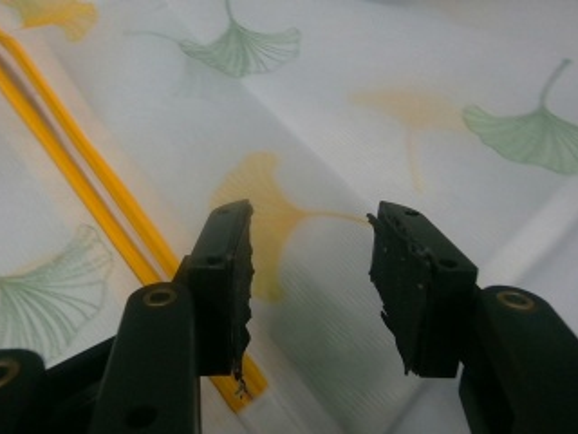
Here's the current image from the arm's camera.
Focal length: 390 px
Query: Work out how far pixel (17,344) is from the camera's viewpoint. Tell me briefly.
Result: Close to 11.2 cm.
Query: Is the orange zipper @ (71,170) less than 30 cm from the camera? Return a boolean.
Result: True
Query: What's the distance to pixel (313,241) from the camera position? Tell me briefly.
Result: 13.6 cm, roughly.
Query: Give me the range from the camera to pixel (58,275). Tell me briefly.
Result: 12.3 cm.
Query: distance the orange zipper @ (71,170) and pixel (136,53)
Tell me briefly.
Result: Around 6.5 cm, point to point.
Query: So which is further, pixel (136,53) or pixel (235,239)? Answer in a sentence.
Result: Pixel (136,53) lies farther out.
